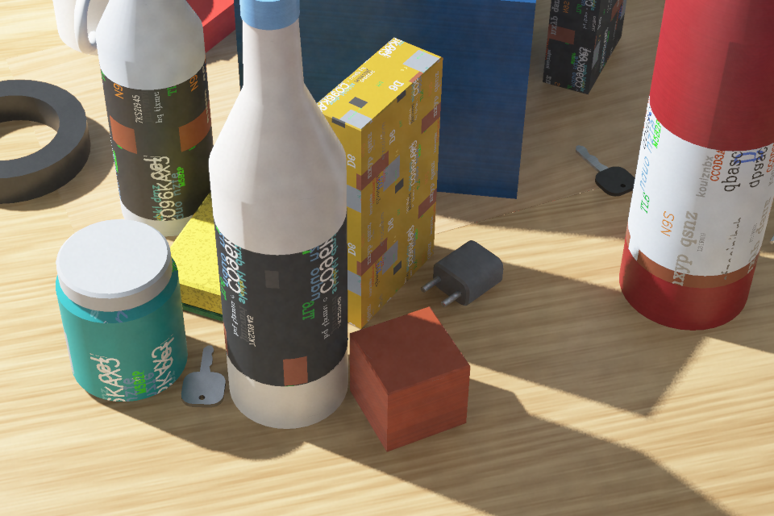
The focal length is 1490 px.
What's the z-distance of the box at (388,169) from the camera?

approx. 36.3 inches

How far is point (210,158) from where the picture was taken?

approx. 32.3 inches

Measure how far the box at (388,169) and the jar at (121,310) are from each other.

approx. 7.2 inches

what is distance of point (220,163) to the camera

approx. 31.8 inches

Which is nearer to the camera, would you say: the jar at (121,310) or the key at (609,176)?

the jar

Point (228,5) or point (391,161), which one's closer?

point (391,161)

